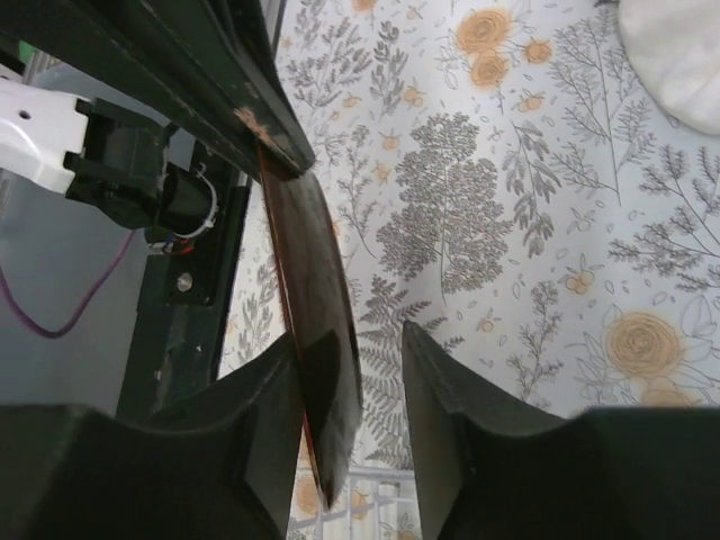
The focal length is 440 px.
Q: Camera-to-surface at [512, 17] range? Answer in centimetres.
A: 36.5 cm.
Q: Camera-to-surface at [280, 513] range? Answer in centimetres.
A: 9.7 cm.
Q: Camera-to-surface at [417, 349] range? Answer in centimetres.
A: 11.7 cm.
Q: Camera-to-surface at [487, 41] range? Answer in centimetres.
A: 37.0 cm.
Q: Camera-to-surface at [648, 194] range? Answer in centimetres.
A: 28.6 cm.
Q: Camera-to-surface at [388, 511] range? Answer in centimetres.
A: 31.1 cm.
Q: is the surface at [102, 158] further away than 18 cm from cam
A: Yes.
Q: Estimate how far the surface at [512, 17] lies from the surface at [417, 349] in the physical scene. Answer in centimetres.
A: 35.9 cm.
